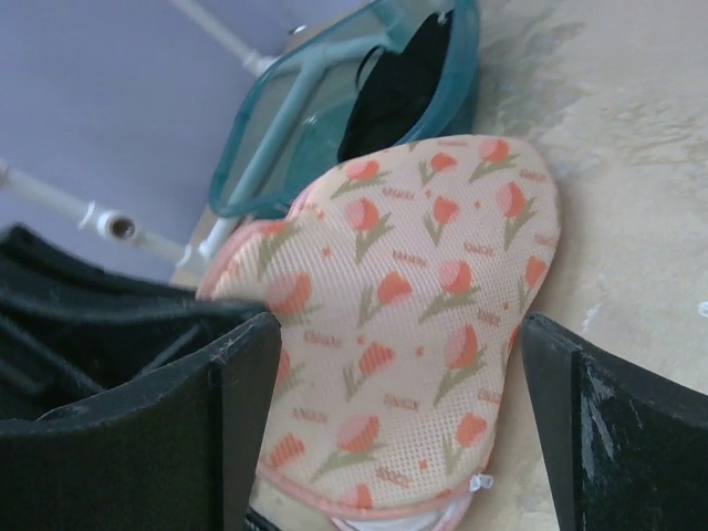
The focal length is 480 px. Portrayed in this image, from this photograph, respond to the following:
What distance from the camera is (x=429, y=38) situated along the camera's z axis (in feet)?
1.581

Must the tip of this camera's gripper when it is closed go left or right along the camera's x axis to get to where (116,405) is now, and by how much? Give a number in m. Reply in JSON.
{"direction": "left", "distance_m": 0.053}

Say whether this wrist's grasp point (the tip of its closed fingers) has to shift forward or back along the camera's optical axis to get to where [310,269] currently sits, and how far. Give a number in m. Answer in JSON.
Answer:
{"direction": "forward", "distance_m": 0.114}

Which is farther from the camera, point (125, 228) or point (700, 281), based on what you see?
point (125, 228)

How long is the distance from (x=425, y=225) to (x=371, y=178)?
45 millimetres

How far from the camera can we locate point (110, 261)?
0.780 m

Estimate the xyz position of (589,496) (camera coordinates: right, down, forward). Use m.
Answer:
(0.048, 0.047, 0.092)

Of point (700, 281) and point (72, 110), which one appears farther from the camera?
point (72, 110)

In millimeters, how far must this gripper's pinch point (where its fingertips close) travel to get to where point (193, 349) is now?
133

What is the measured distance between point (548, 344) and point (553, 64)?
15.90 inches

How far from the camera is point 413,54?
0.499 meters

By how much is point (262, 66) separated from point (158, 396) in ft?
2.859

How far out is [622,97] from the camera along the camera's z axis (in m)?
0.370

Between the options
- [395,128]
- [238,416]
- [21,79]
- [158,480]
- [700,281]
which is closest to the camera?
[158,480]

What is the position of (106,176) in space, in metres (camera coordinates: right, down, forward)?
(-0.376, -0.136, 0.778)

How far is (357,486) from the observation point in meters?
0.290

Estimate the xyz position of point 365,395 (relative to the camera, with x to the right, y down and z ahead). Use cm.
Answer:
(0.8, 7.8, 28.9)

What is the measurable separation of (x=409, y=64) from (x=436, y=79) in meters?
0.053

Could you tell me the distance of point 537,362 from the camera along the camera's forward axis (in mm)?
130

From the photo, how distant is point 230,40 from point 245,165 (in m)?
0.306

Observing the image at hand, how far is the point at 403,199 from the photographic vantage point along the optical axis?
0.305 m

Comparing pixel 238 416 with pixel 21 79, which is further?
pixel 21 79

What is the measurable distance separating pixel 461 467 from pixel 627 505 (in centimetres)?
22.3

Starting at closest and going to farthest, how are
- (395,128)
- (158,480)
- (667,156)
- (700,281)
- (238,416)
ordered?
(158,480) < (238,416) < (700,281) < (667,156) < (395,128)

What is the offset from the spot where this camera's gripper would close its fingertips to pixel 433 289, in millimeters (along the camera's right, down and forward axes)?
(33, -3, 135)

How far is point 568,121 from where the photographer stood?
39.8 cm

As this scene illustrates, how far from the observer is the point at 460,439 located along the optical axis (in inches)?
11.22
